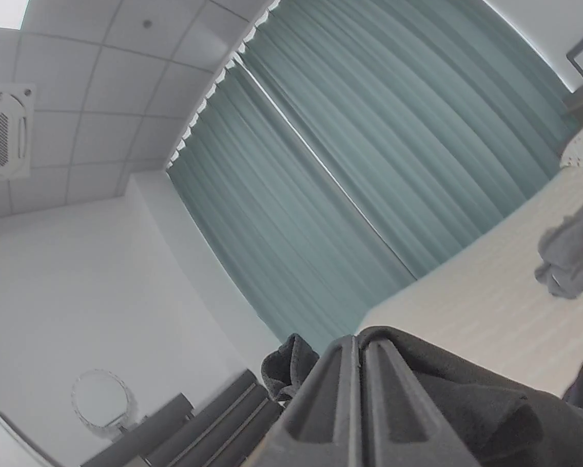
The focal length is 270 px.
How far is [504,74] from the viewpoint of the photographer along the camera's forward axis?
1.154 m

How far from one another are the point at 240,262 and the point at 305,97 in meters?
1.722

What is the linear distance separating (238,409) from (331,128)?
249.1 cm

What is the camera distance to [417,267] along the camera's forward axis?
5.999ft

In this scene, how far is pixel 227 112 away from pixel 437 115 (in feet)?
6.322

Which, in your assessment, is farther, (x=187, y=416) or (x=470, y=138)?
(x=187, y=416)

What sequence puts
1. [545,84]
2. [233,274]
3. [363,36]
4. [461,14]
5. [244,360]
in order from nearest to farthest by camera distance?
[545,84] < [461,14] < [363,36] < [244,360] < [233,274]

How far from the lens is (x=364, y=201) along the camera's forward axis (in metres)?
1.925

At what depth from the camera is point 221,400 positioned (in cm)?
217.2

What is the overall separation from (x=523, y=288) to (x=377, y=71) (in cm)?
168.9

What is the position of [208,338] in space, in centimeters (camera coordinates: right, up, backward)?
(-86.5, -105.9, -267.5)

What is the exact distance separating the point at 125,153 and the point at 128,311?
154.7 cm

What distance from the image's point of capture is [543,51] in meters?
0.914

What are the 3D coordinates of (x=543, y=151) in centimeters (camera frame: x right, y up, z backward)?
(157.8, 49.2, -114.6)

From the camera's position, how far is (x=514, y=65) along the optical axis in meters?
1.098

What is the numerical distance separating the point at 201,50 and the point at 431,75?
6.369 ft

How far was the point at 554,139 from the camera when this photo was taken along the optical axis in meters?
1.087

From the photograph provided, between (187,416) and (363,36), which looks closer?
(363,36)

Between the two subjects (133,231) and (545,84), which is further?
(133,231)

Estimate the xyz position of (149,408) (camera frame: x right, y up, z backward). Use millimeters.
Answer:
(-1284, -1504, -2040)

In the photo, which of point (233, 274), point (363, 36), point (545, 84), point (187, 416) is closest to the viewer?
point (545, 84)

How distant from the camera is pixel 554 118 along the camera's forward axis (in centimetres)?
104.9

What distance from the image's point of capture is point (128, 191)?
2.984 m
